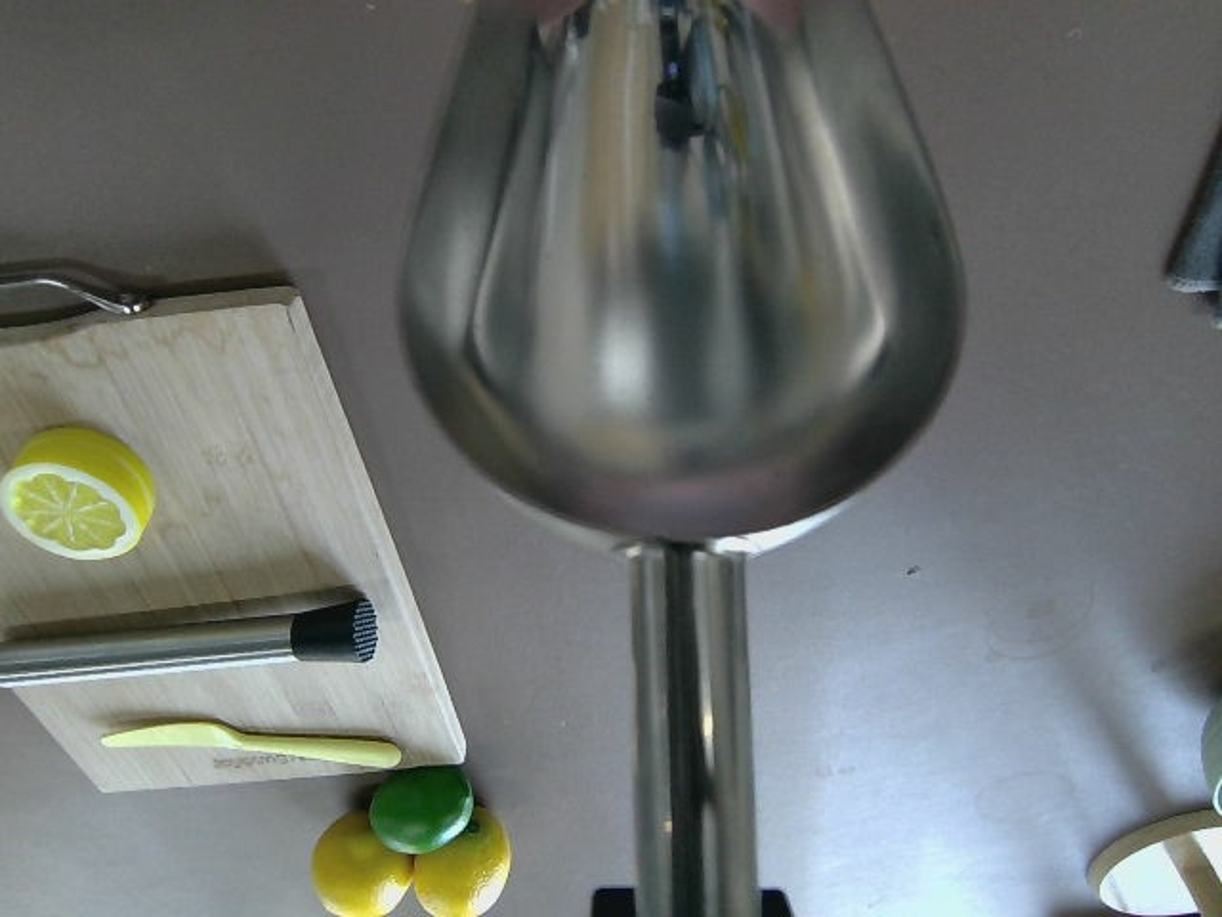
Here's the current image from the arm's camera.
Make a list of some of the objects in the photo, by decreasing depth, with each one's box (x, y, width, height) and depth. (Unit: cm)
yellow lemon: [414, 808, 98, 109], 56.4 cm
yellow lemon: [311, 812, 101, 105], 56.1 cm
green lime: [369, 766, 105, 88], 54.3 cm
yellow knife: [101, 722, 300, 46], 52.7 cm
metal muddler: [0, 598, 376, 90], 43.6 cm
yellow lemon: [0, 426, 155, 134], 37.9 cm
wooden cutting board: [0, 288, 464, 503], 37.8 cm

